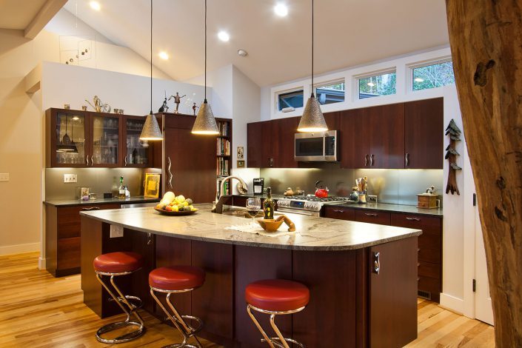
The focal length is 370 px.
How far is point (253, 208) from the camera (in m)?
2.90
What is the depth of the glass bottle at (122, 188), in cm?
563.3
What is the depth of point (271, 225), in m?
2.49
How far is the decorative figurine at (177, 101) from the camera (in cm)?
588.3
